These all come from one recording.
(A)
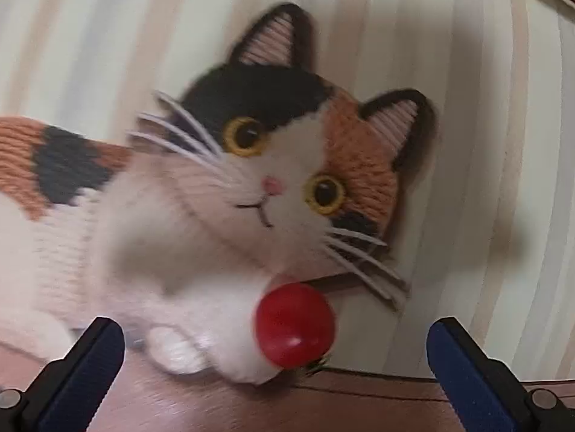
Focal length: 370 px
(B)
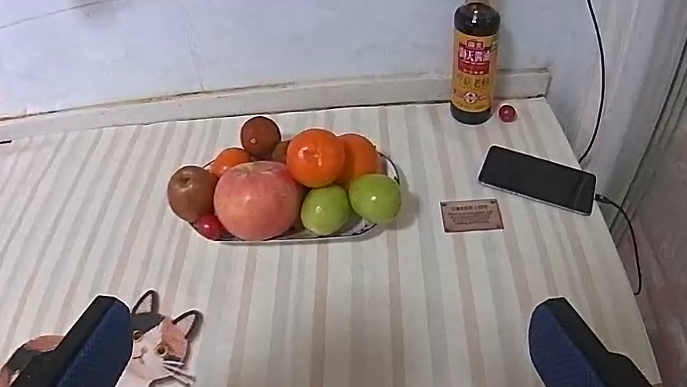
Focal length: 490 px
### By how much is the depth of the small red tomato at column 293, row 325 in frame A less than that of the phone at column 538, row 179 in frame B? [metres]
0.477

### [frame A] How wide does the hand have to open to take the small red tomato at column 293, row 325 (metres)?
0.030

